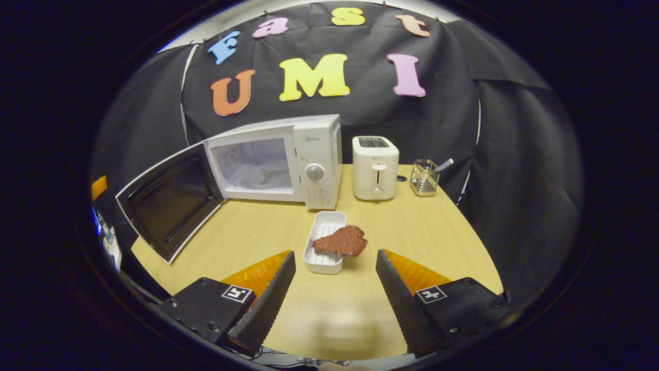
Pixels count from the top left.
- Tell me how far into the scene the spot at (426, 236) sits, measured from the camera. Give it in millimeters.
- 336 mm
- Tell me how far into the scene the spot at (455, 167) sits, measured from the camera. Give it in millimeters.
- 745 mm
- Tell me how far into the scene the spot at (443, 218) sits, measured from the camera. Give it in millimeters.
- 384 mm
